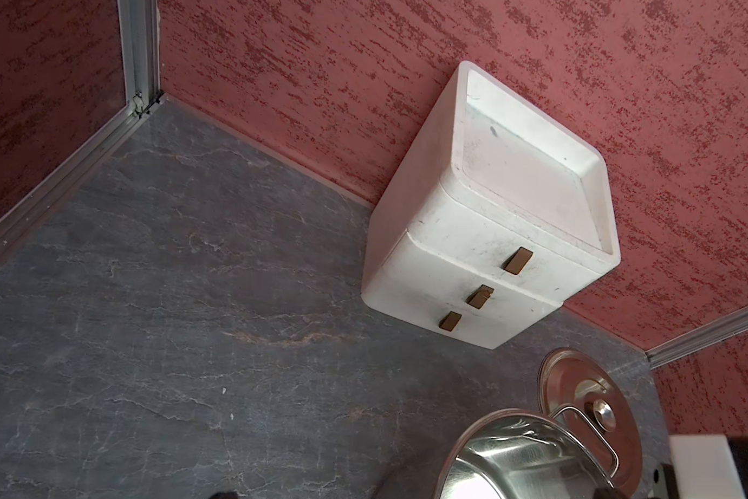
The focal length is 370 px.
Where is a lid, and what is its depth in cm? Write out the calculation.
Location: (579, 394)
Edge pixels: (543, 361), (642, 461)
Apparent span = sqrt((642 - 543)^2 + (461 - 361)^2) = 141 px
Actual span ≈ 26.2 cm
Depth = focal length * actual span / apparent span = 370 * 26.2 / 141 = 68.8 cm
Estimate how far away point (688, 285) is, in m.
0.765
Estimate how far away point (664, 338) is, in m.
0.906
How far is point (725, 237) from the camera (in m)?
0.660
